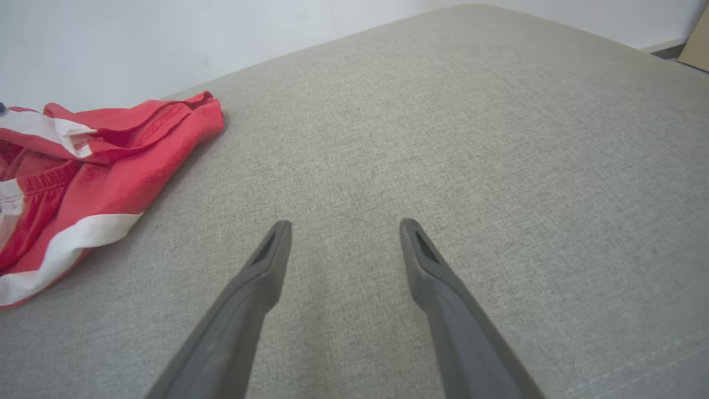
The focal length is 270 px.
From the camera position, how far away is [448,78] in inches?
8.97

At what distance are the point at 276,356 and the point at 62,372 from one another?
0.129 metres

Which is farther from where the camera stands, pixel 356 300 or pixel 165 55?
pixel 165 55

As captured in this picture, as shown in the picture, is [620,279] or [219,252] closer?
[620,279]

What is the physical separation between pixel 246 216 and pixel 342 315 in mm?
91

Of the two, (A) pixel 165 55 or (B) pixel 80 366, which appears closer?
(B) pixel 80 366

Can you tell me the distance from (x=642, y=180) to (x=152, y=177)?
0.302m

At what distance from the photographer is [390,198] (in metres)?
0.164

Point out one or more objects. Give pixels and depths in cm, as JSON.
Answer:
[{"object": "garment", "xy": [83, 167], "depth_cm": 18.5}]

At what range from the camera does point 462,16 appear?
345mm

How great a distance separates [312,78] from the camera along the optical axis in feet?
0.903

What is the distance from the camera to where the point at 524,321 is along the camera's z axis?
0.119 m

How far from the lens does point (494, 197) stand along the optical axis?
15.3cm

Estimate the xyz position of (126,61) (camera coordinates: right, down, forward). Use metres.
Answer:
(-0.435, -0.303, 0.493)

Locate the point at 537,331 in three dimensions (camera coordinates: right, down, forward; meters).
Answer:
(0.080, 0.049, 0.116)

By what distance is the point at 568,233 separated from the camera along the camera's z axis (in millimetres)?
135

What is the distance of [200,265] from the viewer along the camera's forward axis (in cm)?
16.0

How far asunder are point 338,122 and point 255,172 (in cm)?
7.5
